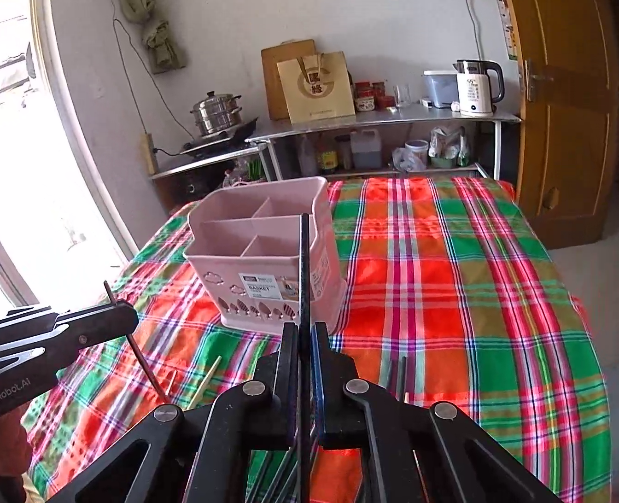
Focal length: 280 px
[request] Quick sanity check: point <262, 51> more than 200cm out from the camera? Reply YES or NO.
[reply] NO
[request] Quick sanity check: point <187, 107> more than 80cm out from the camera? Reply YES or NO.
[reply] YES
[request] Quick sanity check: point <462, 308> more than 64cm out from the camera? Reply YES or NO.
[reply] NO
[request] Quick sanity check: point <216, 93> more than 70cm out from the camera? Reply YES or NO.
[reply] YES
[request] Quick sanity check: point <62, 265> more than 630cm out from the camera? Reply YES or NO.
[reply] NO
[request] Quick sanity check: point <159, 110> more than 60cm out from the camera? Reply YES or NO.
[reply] YES
